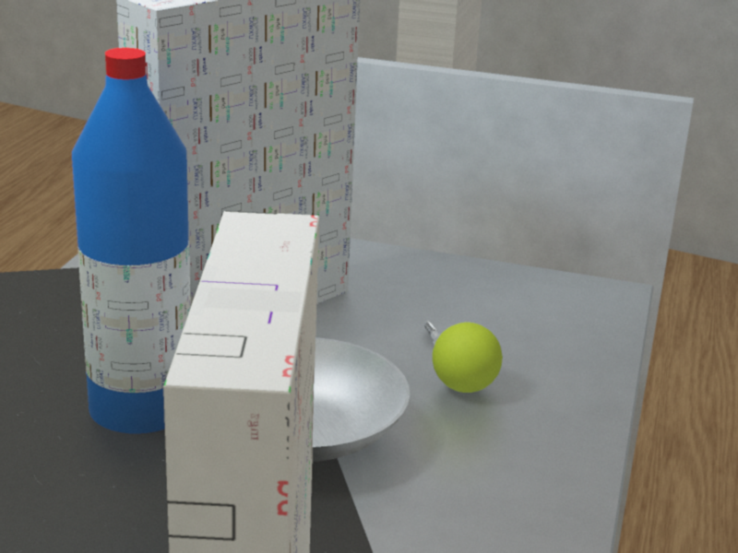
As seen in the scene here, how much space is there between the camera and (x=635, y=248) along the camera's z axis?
4.720 feet

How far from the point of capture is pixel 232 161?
109.1 cm

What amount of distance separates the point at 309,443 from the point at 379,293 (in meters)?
0.545

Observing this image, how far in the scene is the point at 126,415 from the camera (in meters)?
1.008

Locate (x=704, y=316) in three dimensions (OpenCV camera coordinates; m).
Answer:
(0.826, 0.099, 3.013)

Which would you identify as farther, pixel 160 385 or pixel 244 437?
pixel 160 385

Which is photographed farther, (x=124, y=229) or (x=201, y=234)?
(x=201, y=234)

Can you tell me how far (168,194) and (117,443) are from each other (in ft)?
0.708

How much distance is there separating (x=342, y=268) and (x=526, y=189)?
30.5 centimetres

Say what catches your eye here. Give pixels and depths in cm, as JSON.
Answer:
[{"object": "bottle", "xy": [131, 247], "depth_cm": 94.1}]

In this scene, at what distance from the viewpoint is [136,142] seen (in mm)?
916

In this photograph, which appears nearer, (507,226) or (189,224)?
(189,224)

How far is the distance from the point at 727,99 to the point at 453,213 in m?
1.890

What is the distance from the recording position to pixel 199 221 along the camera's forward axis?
3.574ft

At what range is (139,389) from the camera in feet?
3.273

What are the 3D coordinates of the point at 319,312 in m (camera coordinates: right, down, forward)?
(-0.049, 0.036, 1.223)

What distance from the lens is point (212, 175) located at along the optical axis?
108.1 cm

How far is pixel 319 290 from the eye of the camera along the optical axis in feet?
4.048
